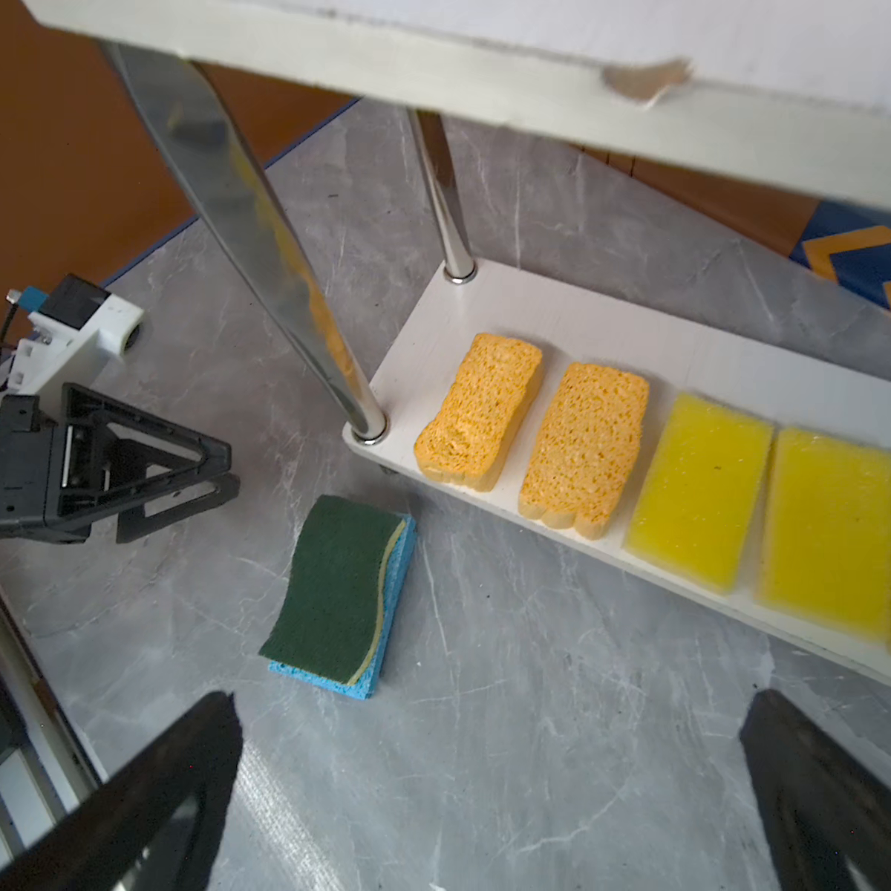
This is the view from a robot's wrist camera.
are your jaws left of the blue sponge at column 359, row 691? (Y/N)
N.
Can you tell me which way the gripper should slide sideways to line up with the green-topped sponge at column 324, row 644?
Left.
